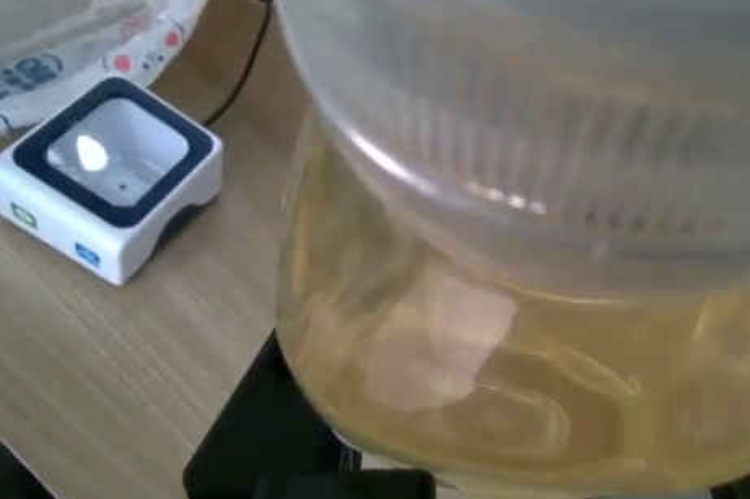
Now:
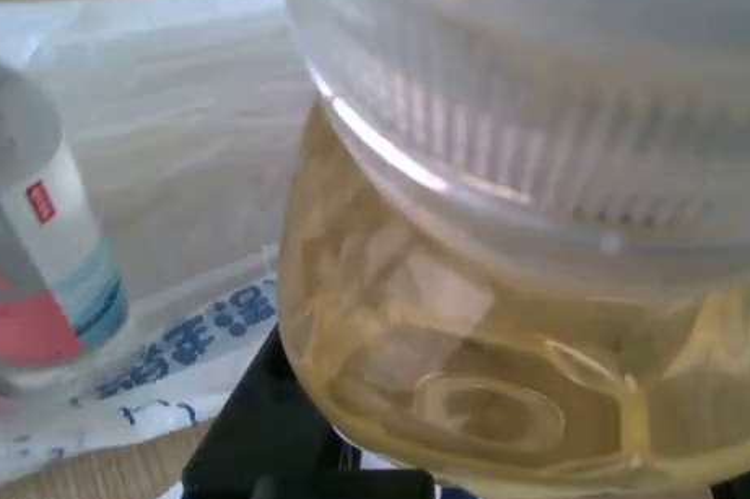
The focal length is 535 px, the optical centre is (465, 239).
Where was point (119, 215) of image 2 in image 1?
out of view
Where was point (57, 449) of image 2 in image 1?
out of view
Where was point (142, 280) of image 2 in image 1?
out of view
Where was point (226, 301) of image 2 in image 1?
[11, 68]
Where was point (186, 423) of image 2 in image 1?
[4, 126]
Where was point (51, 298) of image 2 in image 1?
out of view
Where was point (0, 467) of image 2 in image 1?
out of view
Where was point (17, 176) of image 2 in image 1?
out of view
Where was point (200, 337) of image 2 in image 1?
out of view
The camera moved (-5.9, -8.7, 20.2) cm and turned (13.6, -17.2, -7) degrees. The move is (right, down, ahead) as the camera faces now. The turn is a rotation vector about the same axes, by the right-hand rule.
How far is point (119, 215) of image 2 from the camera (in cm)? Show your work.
Match in image 1: out of view, so can't triangulate
Estimated depth ~ 29.7 cm
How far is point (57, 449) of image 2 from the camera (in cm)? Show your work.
Match in image 1: out of view, so can't triangulate
Estimated depth ~ 19.9 cm
